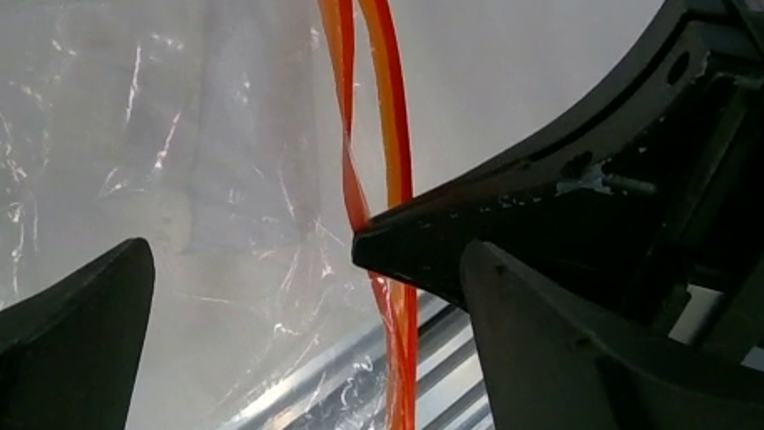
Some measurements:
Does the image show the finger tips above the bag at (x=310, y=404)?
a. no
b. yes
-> b
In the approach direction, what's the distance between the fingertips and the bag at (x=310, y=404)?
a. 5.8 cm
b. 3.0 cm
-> a
